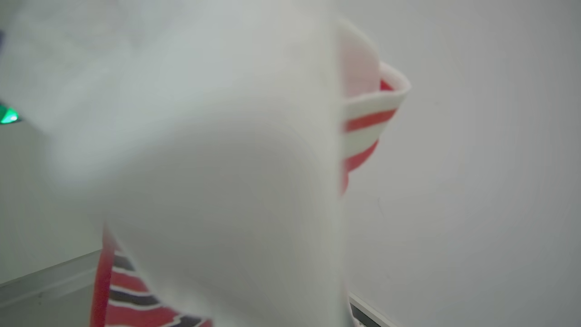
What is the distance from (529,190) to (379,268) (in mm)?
313

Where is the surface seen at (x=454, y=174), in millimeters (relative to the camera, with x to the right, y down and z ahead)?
(317, -13, 414)

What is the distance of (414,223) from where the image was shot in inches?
19.70

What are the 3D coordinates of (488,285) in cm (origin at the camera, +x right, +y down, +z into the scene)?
(39.9, 20.9, 42.2)

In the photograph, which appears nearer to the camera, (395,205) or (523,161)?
(523,161)

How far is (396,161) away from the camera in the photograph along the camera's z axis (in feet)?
1.606

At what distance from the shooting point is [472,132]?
37.6 cm

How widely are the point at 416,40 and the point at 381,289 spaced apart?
51.4cm

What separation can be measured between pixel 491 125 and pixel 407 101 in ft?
0.475

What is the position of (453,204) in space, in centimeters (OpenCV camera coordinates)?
(32.6, 4.7, 43.0)

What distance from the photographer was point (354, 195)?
597 mm

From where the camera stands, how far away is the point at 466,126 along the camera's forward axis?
0.379m

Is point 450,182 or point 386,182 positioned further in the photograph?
point 386,182

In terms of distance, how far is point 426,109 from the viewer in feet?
1.368

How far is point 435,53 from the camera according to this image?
381 mm

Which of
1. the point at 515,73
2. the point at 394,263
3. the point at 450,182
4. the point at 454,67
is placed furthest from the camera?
the point at 394,263

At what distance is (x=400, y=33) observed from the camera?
1.353 feet

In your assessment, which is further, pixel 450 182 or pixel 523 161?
pixel 450 182

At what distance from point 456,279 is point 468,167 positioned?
0.823 feet

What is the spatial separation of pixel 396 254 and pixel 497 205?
231 millimetres

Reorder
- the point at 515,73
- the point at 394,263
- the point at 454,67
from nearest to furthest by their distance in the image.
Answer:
1. the point at 515,73
2. the point at 454,67
3. the point at 394,263

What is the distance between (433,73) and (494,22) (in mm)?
104

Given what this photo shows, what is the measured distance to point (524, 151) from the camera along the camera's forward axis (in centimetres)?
33.2
